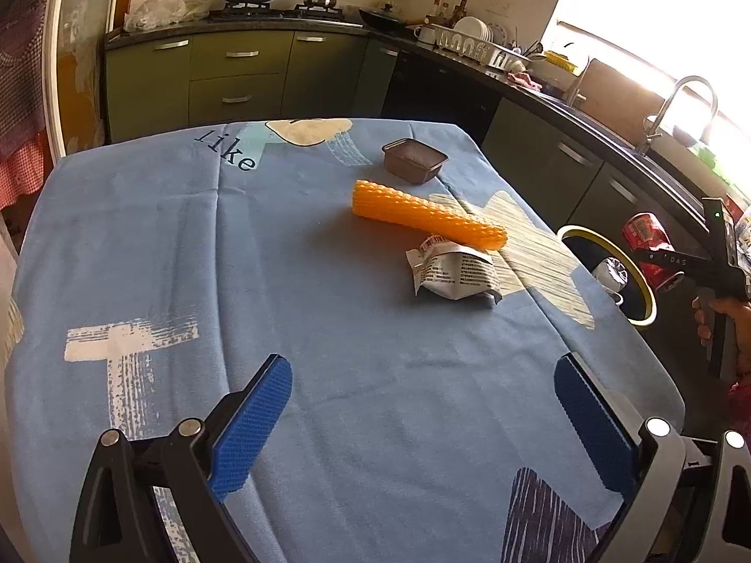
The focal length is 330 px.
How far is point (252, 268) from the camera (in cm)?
22.5
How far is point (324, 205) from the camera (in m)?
0.303
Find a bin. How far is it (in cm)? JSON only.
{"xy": [642, 291], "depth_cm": 50.7}
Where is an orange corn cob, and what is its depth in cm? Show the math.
Position in the image: (427, 215)
Endpoints: (352, 195), (507, 239)
Size in the image = sqrt((507 - 352)^2 + (239 - 195)^2) = 161 px
Real size ≈ 13.8 cm
Depth = focal length * real size / size in the image = 330 * 13.8 / 161 = 28.3 cm
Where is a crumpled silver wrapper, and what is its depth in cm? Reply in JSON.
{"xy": [454, 275], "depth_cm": 26.1}
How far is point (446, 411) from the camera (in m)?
0.195
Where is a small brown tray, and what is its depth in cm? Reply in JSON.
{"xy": [413, 159], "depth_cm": 40.1}
